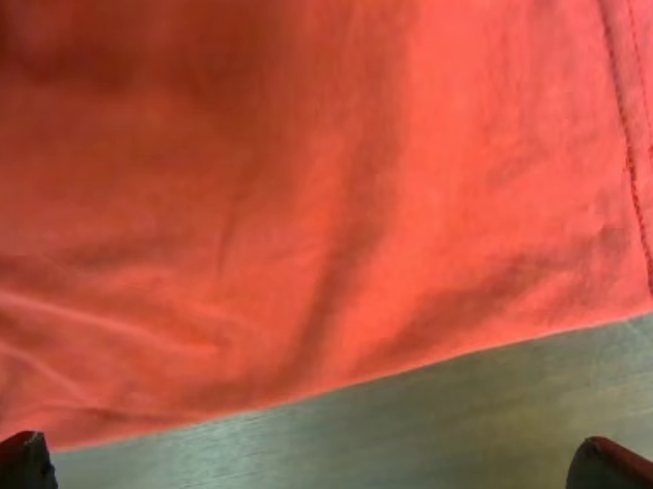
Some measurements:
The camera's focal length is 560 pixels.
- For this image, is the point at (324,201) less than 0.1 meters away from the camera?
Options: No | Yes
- No
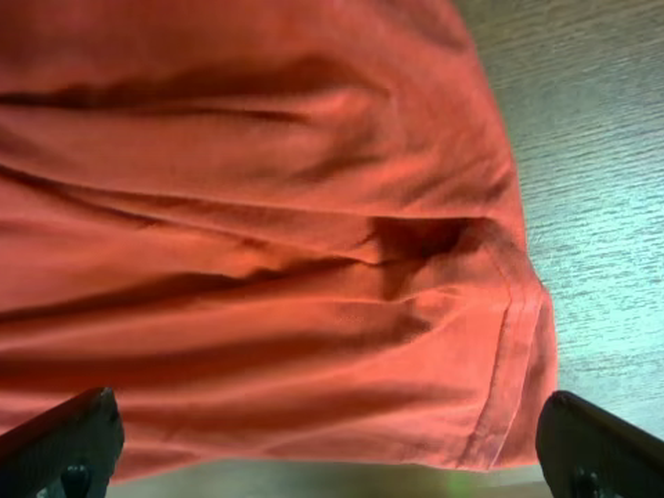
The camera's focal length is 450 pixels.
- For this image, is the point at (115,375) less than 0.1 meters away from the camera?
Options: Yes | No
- No
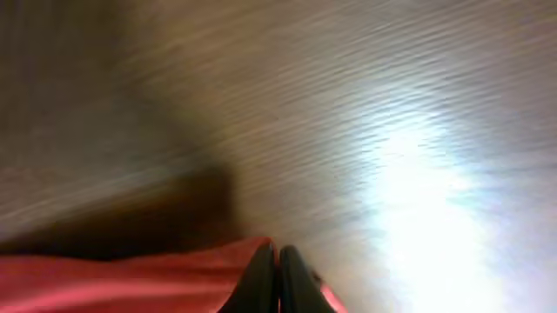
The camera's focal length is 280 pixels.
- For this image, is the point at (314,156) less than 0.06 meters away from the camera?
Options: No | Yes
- No
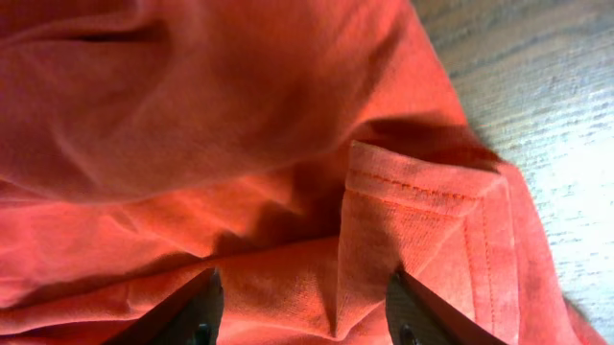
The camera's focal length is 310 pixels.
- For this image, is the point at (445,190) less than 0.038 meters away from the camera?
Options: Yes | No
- No
